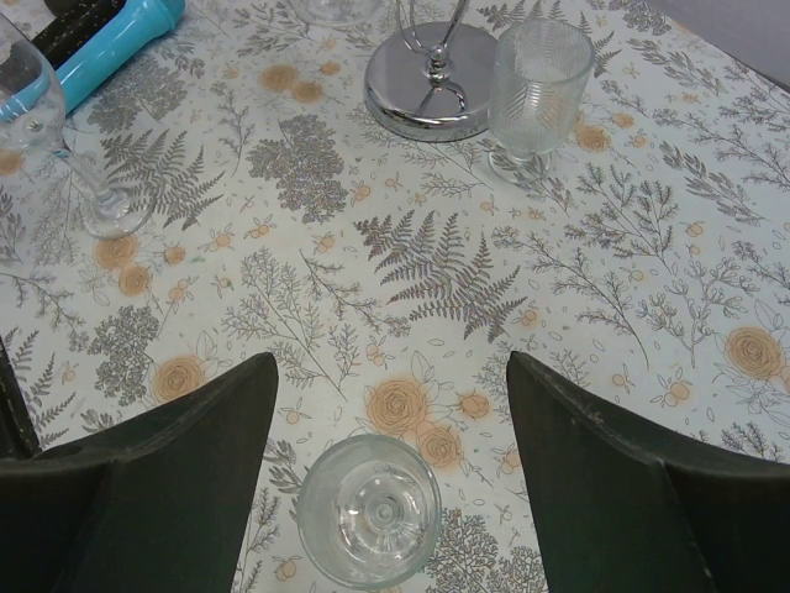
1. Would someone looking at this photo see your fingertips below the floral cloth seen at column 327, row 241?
yes
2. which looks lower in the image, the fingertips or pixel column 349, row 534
pixel column 349, row 534
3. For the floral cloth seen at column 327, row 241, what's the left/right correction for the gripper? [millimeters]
left 58mm
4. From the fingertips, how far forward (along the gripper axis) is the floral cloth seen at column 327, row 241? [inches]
about 8.9in
